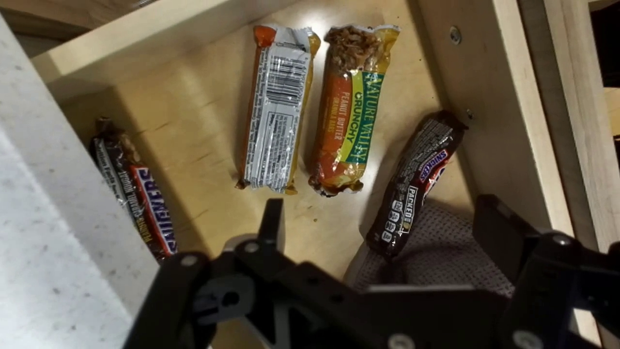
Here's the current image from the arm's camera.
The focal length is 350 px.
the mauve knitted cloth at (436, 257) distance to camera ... 28.5 cm.
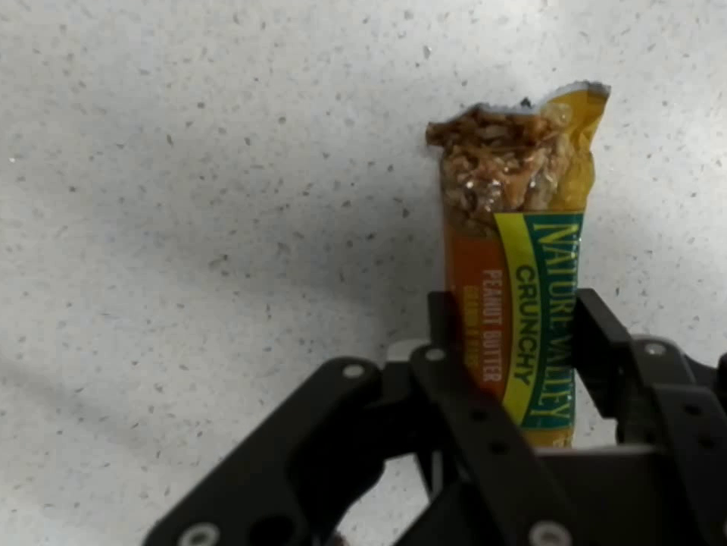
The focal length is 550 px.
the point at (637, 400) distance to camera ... 11.1 cm.
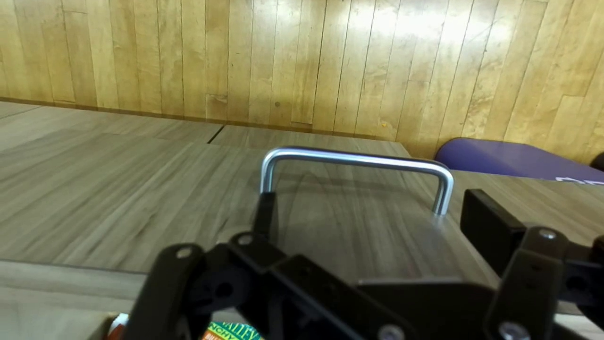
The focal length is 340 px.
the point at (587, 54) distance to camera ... 85.6 cm.
